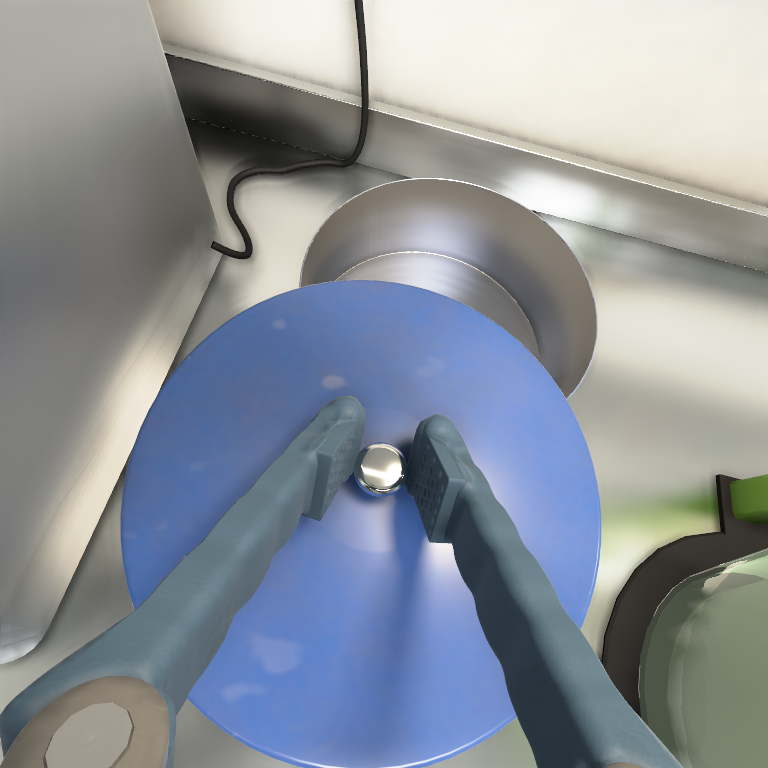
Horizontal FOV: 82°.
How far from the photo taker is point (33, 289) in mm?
183

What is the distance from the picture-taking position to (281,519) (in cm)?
11.6

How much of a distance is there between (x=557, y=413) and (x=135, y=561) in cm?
18.5

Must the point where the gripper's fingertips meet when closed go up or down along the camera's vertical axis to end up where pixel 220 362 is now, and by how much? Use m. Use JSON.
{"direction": "up", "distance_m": 0.033}

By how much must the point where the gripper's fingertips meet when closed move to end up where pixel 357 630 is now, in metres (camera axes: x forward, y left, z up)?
(-0.015, 0.010, -0.067)

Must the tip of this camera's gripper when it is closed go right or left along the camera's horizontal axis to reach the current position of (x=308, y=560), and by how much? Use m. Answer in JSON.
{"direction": "left", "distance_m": 0.029}

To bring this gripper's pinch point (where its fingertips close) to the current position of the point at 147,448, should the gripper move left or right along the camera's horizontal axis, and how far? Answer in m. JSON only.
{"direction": "left", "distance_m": 0.096}

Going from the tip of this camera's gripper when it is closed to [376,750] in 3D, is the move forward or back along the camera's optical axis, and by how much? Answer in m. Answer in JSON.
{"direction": "back", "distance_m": 0.027}

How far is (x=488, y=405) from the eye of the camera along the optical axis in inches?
7.96

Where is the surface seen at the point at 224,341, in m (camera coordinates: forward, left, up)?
(0.199, 0.072, 0.019)

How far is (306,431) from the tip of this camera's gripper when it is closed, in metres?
0.039

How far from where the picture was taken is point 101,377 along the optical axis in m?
0.244

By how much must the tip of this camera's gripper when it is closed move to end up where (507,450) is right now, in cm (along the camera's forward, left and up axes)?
(2.0, -5.4, -0.6)

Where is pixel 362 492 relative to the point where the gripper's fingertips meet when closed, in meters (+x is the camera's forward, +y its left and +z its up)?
(0.004, 0.010, -0.021)

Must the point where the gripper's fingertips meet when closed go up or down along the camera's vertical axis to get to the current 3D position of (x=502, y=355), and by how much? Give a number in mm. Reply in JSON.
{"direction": "up", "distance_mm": 37}

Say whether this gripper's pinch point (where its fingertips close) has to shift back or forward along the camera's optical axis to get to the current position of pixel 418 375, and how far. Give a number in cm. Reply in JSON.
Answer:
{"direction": "forward", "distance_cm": 2.8}

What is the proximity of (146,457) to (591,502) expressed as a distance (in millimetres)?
187

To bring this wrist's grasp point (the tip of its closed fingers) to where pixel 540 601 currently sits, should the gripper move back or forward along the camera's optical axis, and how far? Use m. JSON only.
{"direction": "back", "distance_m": 0.076}

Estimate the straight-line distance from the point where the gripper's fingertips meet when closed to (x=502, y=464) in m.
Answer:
0.055

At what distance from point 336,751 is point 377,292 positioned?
18.4 centimetres
